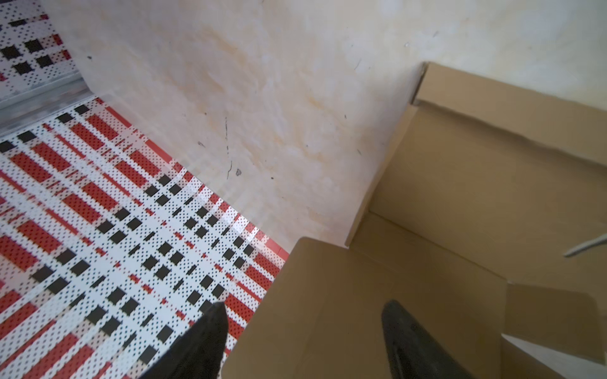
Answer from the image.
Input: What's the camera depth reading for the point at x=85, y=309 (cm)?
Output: Around 37.1 centimetres
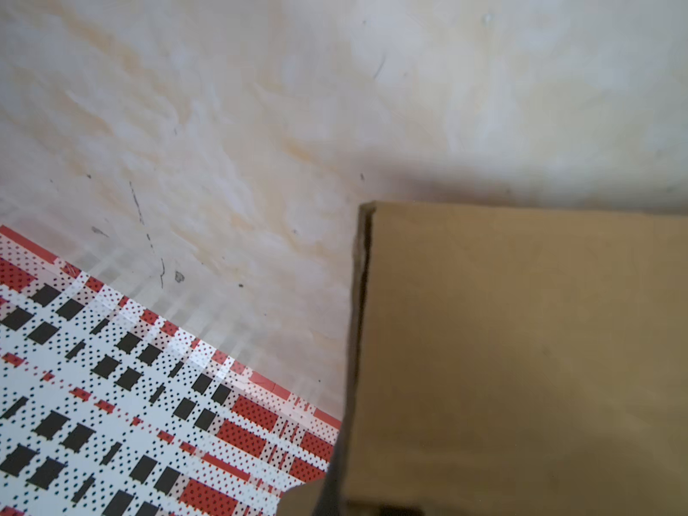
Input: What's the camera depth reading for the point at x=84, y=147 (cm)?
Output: Around 18.0 centimetres
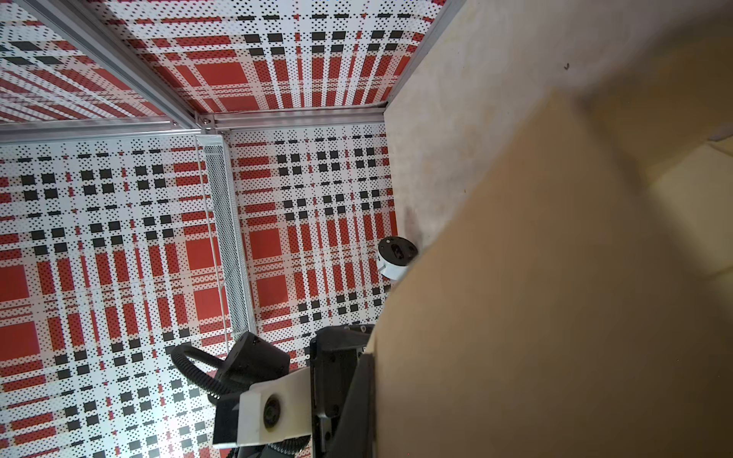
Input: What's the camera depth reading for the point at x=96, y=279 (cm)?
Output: Around 57.2 centimetres
